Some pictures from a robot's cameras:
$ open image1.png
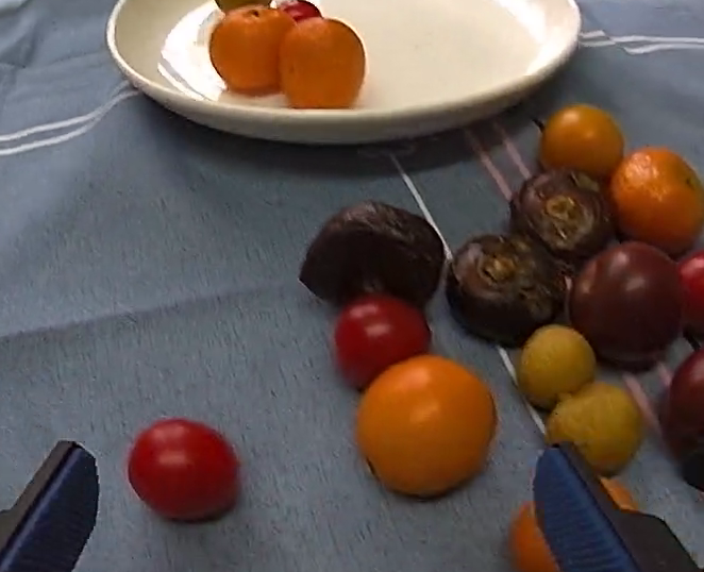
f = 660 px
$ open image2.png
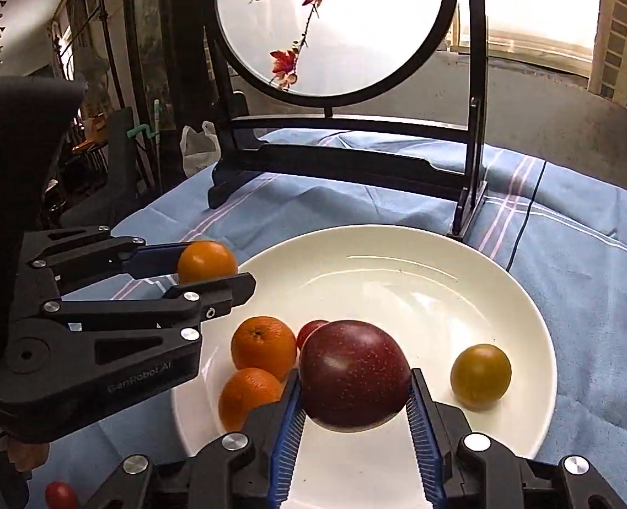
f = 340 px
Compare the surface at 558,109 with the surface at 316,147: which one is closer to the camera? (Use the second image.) The surface at 316,147.
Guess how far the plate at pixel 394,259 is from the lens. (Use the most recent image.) 28.8 cm.
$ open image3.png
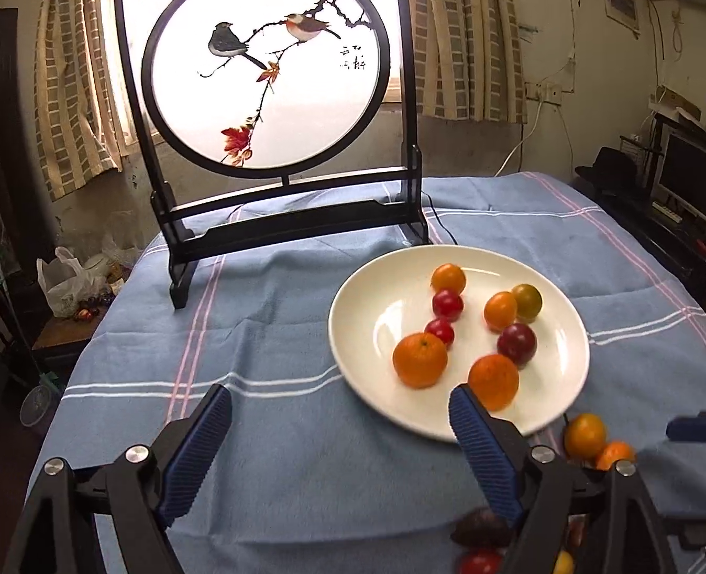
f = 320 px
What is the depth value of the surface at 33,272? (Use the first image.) 24.1 cm.
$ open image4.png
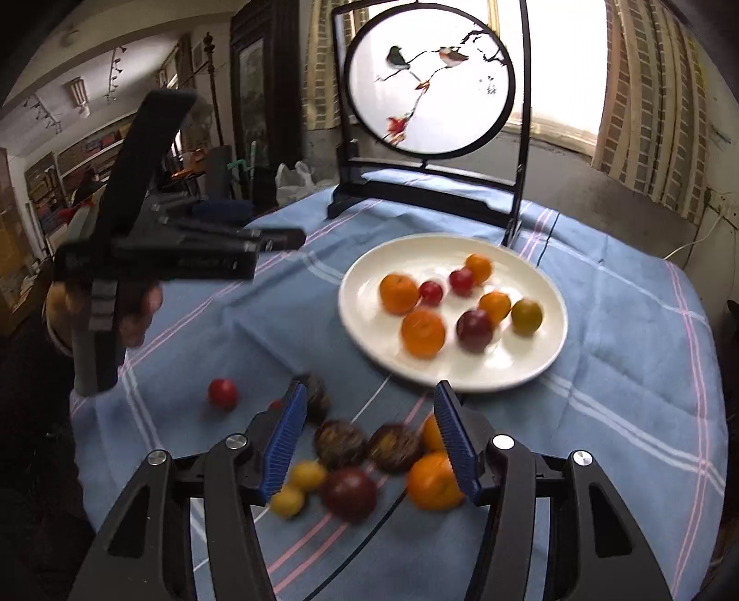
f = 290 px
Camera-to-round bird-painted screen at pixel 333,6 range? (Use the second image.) 28.8 cm.
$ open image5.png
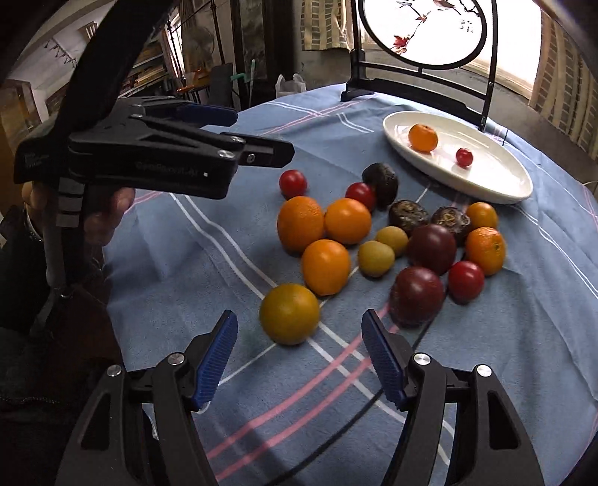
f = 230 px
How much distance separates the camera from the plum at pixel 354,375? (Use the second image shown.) 9.5 cm.
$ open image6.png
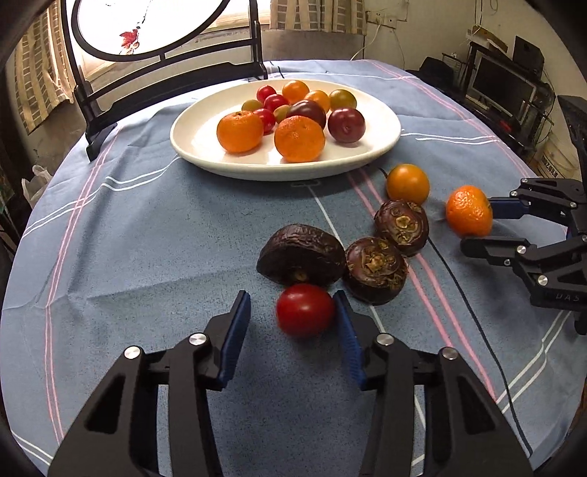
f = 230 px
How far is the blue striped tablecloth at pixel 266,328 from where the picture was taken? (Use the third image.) 33.6 cm.
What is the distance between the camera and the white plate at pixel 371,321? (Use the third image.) 32.1 cm.
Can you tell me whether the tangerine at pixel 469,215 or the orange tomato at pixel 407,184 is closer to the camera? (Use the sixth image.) The tangerine.
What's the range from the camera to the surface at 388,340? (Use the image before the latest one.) 8.6 cm.
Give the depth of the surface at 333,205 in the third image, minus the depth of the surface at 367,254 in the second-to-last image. 26.9 cm.
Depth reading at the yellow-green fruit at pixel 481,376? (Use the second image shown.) 16.6 cm.
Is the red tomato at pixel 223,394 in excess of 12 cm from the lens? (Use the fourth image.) Yes.
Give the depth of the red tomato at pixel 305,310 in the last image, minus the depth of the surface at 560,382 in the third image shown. -13.2 cm.
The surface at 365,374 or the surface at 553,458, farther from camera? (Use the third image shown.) The surface at 365,374.
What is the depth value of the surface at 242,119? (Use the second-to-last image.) 41.8 cm.
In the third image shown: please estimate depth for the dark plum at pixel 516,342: 24.9 cm.
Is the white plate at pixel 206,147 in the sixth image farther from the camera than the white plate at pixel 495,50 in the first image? No.
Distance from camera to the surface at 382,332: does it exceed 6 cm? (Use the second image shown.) Yes.
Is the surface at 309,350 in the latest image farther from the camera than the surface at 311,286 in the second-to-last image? No.
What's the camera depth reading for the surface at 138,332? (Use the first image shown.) 22.3 cm.
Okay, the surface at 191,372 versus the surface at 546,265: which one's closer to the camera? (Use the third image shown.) The surface at 191,372.
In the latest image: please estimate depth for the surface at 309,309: 10.2 cm.
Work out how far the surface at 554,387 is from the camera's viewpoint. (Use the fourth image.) 22.8 cm.
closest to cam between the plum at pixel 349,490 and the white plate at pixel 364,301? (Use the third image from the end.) The plum.
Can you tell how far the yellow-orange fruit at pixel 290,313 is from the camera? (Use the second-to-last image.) 12.7 cm.
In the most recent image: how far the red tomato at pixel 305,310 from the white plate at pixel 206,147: 19.4 cm.
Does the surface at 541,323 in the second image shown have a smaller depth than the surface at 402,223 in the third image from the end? Yes.
